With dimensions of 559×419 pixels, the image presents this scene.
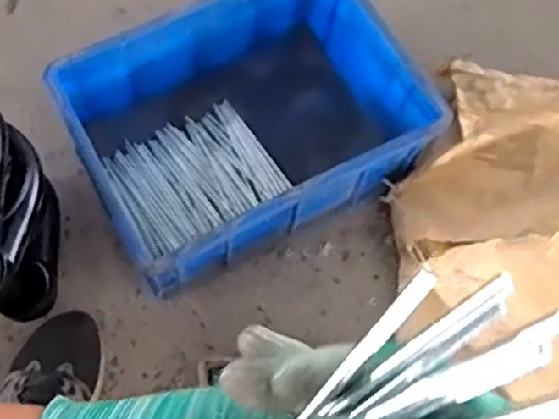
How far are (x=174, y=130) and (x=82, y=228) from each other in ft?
0.602

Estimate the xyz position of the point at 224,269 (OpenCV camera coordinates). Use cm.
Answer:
(-7.1, 7.6, 84.3)

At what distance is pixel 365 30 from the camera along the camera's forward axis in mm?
861

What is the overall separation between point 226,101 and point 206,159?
0.090 m

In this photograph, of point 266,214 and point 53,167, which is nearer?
point 266,214

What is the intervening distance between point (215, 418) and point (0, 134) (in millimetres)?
468

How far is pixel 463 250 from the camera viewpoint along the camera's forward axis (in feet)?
2.650

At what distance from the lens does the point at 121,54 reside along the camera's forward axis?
0.839 metres

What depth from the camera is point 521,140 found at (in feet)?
2.852

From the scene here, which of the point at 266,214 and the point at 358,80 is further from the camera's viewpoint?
the point at 358,80

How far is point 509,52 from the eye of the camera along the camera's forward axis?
1070 millimetres

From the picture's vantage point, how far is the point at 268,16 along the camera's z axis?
0.901 meters

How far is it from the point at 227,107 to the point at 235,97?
1.7 centimetres

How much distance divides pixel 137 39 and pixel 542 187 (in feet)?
1.710

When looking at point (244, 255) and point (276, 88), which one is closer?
point (244, 255)

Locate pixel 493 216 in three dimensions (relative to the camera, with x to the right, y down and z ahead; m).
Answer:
(0.250, 0.010, 0.839)

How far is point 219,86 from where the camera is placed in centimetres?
92.7

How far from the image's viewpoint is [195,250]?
73.2 cm

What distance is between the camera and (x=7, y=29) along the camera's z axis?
3.238ft

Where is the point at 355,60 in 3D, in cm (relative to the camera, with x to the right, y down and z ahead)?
(9.4, -18.9, 89.9)

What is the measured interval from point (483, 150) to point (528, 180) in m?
0.063
